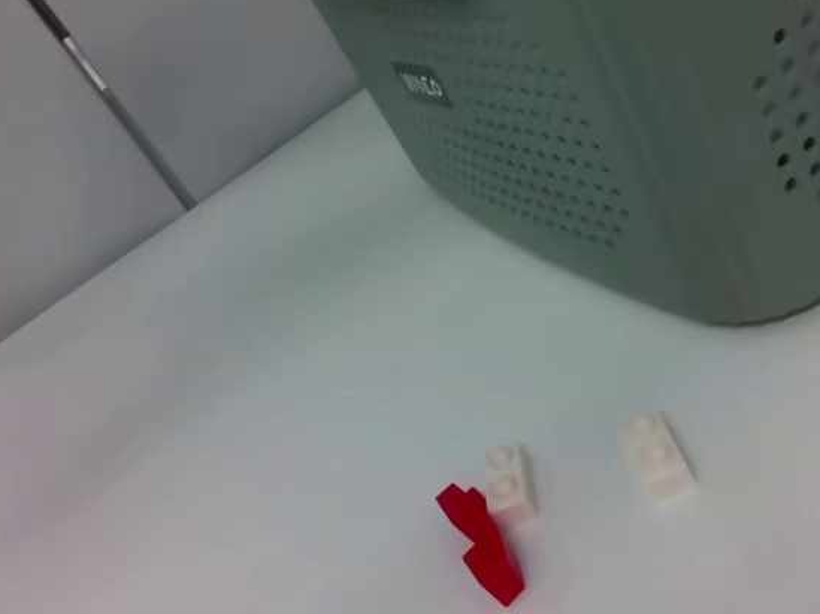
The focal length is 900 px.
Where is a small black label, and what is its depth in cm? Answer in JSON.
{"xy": [418, 79], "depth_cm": 43.1}
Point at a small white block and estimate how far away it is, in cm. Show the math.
Position in the image: (513, 508)
Opposite edges: (501, 447), (514, 525)
Span in pixels = sqrt((514 - 501)^2 + (525 - 447)^2) = 79 px
True span: about 3.1 cm
Depth = focal length * true span / span in pixels = 900 * 3.1 / 79 = 35.3 cm
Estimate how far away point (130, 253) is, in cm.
78.0
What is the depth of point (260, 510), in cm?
40.8
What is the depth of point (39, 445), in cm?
56.8
